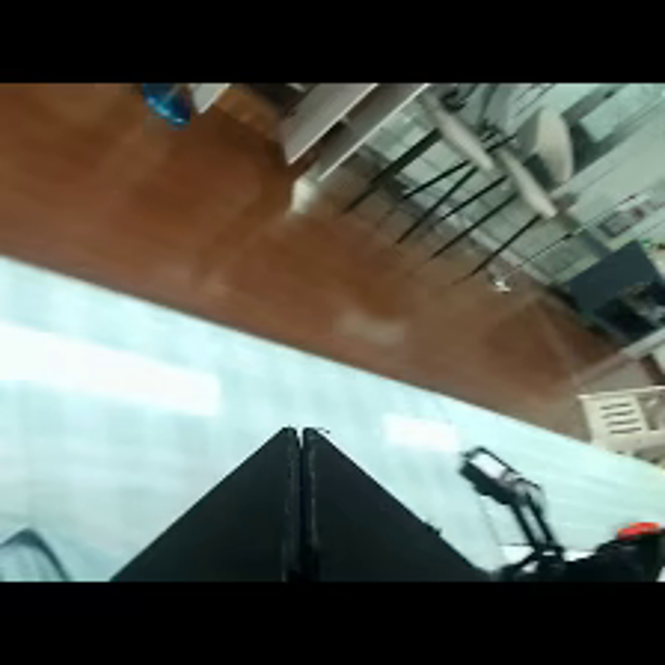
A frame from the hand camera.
**Question:** What is the depth value of pixel <624, 506>?
**Answer:** The camera is 59.6 inches from pixel <624, 506>.

**Question:** What is the depth value of pixel <135, 428>?
**Answer:** The camera is 25.0 inches from pixel <135, 428>.

**Question:** What is the depth value of pixel <87, 331>?
**Answer:** The camera is 25.9 inches from pixel <87, 331>.

**Question:** What is the depth value of pixel <387, 482>?
**Answer:** The camera is 35.2 inches from pixel <387, 482>.

